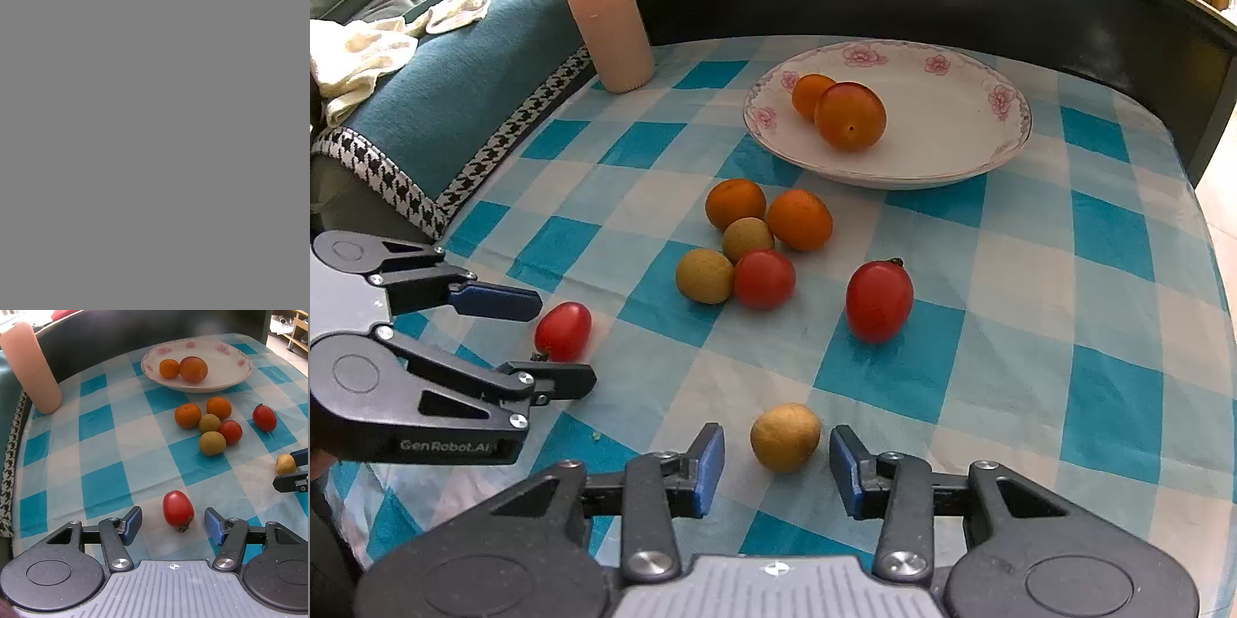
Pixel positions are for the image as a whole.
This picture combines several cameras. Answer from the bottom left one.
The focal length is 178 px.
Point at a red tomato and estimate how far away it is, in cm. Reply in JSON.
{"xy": [177, 511], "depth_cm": 14.5}
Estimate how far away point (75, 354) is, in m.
0.272
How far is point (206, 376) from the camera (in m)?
0.259
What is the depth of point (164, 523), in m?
0.167
